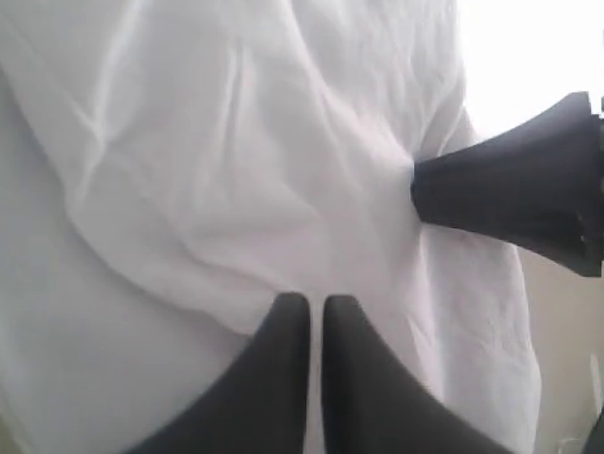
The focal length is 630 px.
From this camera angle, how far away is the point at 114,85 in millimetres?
149

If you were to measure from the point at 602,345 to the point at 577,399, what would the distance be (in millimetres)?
73

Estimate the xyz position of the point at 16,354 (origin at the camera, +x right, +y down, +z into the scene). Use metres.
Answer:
(-0.061, 0.027, 0.140)

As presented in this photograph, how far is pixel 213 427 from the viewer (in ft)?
0.257

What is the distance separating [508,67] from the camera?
360 millimetres

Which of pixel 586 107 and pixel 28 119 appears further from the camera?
pixel 586 107

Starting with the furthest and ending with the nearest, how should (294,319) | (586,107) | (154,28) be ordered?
(586,107) → (154,28) → (294,319)

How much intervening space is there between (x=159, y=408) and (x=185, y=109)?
0.076 m

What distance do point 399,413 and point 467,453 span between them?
0.012 m

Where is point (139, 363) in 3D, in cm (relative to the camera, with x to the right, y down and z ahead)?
(-4.0, 3.4, 16.1)

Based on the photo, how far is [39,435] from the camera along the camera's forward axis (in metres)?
0.144

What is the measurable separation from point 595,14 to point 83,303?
1.654ft

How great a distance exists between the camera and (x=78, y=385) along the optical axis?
150 mm

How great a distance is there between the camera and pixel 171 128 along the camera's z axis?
0.524 ft

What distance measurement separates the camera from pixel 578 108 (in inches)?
8.01

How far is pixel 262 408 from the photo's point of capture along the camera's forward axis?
83 mm

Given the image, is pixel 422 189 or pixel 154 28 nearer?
pixel 154 28

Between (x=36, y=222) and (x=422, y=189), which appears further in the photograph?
(x=422, y=189)

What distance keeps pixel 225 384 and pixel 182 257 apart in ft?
0.257

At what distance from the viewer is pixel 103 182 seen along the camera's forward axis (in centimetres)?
15.0

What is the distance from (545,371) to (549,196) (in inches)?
9.28

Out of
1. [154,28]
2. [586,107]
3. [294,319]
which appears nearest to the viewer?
[294,319]

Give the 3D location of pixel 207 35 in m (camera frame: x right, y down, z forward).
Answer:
(-0.025, -0.050, 0.165)
